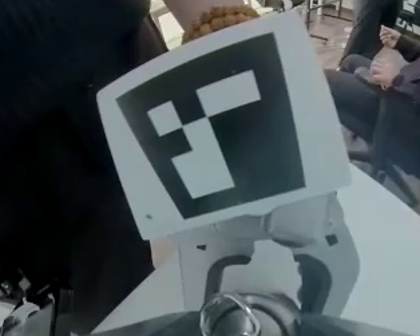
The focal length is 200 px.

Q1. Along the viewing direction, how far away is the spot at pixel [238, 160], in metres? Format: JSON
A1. {"answer_m": 0.084}

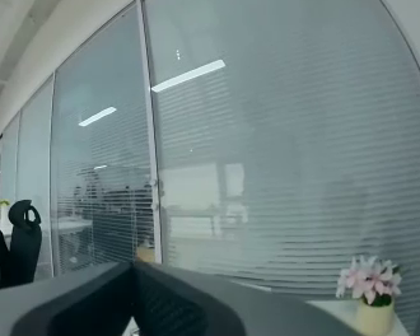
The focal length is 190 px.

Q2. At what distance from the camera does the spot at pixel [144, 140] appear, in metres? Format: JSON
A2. {"answer_m": 0.849}

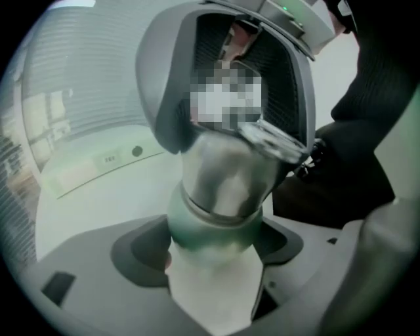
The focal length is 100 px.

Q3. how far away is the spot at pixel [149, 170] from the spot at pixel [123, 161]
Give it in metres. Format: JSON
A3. {"answer_m": 0.071}

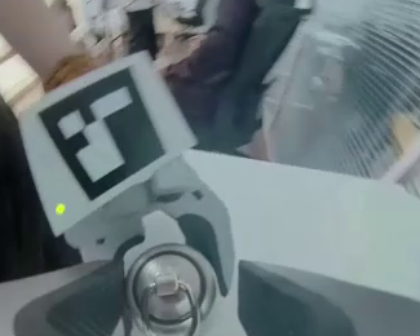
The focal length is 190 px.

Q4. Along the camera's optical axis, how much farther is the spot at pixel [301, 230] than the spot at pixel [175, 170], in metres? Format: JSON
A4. {"answer_m": 0.169}

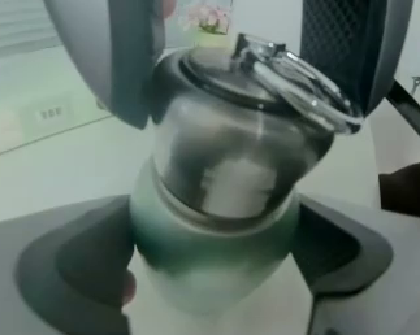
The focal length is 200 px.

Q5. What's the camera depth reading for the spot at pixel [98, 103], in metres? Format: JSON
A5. {"answer_m": 0.214}

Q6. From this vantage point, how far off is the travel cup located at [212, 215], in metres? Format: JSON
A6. {"answer_m": 0.062}

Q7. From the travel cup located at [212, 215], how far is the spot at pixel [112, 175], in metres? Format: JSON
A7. {"answer_m": 0.155}

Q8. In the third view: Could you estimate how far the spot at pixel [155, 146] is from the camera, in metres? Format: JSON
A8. {"answer_m": 0.258}

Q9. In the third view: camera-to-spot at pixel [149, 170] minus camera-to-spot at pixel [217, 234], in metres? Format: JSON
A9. {"answer_m": 0.149}

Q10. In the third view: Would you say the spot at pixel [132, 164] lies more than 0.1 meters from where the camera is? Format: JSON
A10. {"answer": true}

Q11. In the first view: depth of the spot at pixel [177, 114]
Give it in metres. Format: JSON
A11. {"answer_m": 0.082}

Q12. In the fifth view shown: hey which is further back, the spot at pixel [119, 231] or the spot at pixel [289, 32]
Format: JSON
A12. {"answer": "spot at pixel [289, 32]"}

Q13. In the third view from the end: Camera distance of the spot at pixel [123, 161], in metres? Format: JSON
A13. {"answer_m": 0.193}

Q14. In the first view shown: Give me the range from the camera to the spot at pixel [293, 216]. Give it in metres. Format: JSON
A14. {"answer_m": 0.089}

